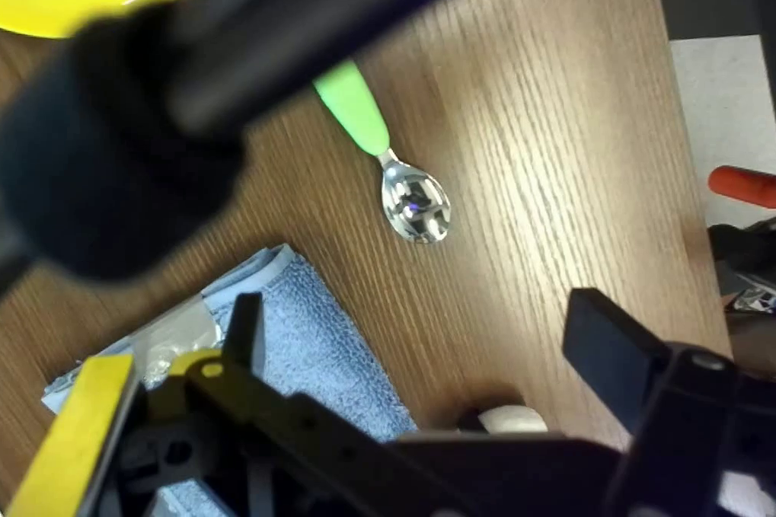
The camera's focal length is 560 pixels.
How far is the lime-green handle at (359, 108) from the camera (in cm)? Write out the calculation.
True size ≈ 2.0 cm
Edge pixels: (338, 122), (374, 100)
Apparent size = √((374 − 338)² + (122 − 100)²) = 42 px
Distance from the camera = focal length × true size ÷ apparent size = 560 × 2.0 ÷ 42 = 26.7 cm
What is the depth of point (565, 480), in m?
0.088
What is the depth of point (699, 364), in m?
0.120
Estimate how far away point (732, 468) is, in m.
0.087
